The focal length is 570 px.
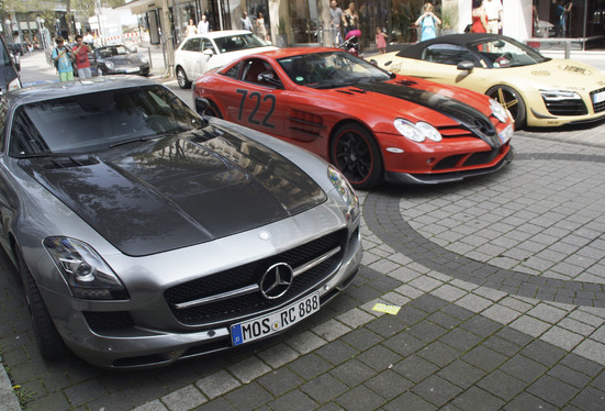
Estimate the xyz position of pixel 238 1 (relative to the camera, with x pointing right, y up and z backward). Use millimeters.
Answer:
(-3389, 10842, -30225)

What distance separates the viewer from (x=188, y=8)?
122ft

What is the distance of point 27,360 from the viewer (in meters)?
3.54

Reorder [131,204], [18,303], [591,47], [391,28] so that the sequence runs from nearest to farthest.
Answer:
[131,204] < [18,303] < [591,47] < [391,28]

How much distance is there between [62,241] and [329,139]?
3895 millimetres

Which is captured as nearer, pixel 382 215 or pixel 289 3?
pixel 382 215

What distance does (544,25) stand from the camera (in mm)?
17273

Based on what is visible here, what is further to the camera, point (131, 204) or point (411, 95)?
point (411, 95)

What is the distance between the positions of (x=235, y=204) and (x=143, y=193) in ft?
2.01

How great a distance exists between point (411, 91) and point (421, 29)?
9.05 meters

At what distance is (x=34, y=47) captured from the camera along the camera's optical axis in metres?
74.3

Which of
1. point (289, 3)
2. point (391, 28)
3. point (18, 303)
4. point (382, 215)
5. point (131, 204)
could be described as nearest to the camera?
point (131, 204)

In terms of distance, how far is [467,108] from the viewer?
20.9ft

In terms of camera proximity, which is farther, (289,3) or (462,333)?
(289,3)

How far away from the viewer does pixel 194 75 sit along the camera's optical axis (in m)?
16.6

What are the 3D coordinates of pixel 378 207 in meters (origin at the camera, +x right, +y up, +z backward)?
(0.78, -0.02, -5.91)

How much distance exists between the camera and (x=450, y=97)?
21.9ft

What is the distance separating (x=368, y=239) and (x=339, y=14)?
15.7 m

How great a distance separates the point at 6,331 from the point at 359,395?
249cm

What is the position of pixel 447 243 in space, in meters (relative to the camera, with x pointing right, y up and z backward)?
(1.24, -0.32, -4.93)

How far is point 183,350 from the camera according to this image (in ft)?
9.96

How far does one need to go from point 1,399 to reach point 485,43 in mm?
8378

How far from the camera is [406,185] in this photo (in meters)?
6.28
